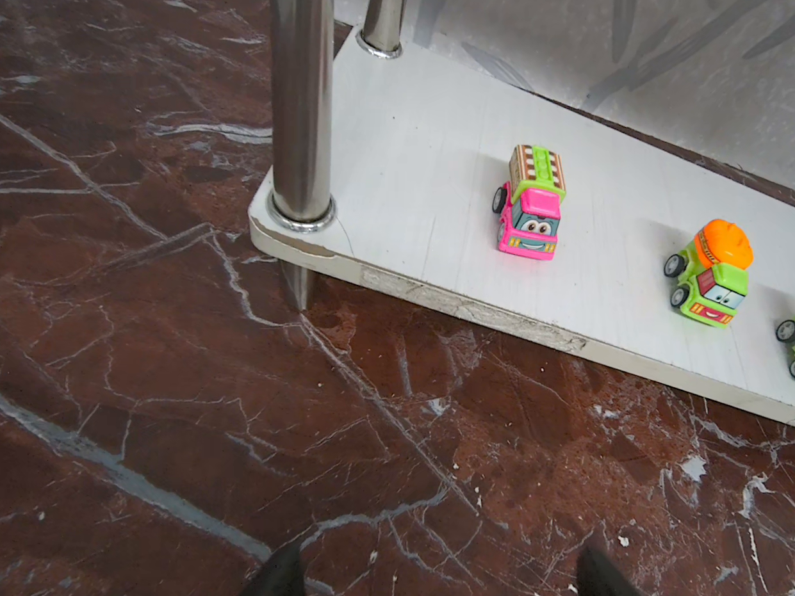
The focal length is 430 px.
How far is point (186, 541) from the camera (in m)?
0.180
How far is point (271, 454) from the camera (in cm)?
20.7
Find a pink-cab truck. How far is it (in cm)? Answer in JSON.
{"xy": [526, 200], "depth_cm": 21.1}
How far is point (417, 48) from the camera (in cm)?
30.9
